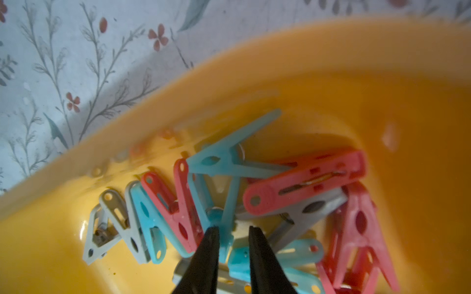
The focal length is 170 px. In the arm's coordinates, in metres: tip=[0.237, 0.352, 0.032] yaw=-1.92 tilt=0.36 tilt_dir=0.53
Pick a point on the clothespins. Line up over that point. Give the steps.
Clothespins: at (229, 201)
Going straight down, the gripper lands at: (238, 226)
Offset right in the picture ≈ -0.004 m
Offset up in the picture ≈ 0.019 m
Picture right, in the arm's axes = (cos(yaw), sin(yaw)) = (cos(-1.92), sin(-1.92)) = (-0.342, -0.940)
Picture up, in the arm's axes = (-sin(yaw), cos(yaw)) = (0.940, -0.342)
Move = offset right · picture right + offset up · picture up = -0.004 · (-0.342, -0.940) + 0.019 · (0.940, -0.342) = (0.019, -0.003) m
Target = tip + move = (0.237, 0.352) + (0.019, -0.003) = (0.256, 0.349) m
Length of the move = √(0.019² + (-0.003)²) = 0.019 m
Lined up already (within 0.02 m)? 0.019 < 0.02, so yes
